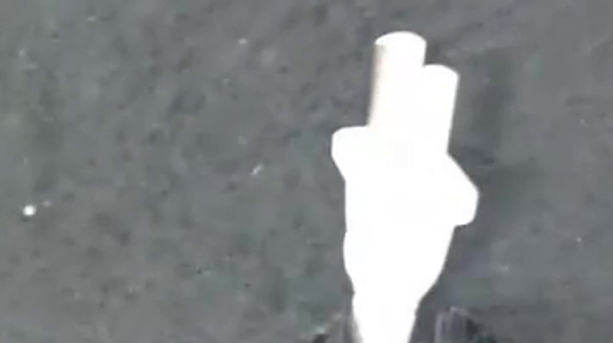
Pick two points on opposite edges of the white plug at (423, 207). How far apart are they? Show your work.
Physical size ≈ 1.9 cm
Edge pixels: (346, 216), (475, 201)
Size in pixels = √((475 − 346)² + (216 − 201)²) = 130 px
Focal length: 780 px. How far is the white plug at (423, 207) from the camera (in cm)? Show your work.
Depth = focal length × physical size ÷ size in pixels = 780 × 1.9 ÷ 130 = 11.4 cm
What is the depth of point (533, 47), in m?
0.112
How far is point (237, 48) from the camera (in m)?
0.110
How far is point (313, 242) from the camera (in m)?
0.123
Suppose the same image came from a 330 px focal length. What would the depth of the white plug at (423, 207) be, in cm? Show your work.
Depth = focal length × physical size ÷ size in pixels = 330 × 1.9 ÷ 130 = 4.8 cm
